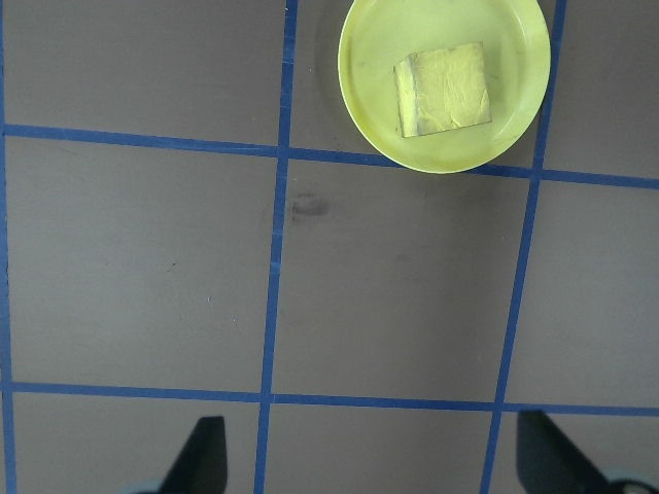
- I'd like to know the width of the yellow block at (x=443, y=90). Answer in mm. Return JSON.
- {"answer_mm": 72}
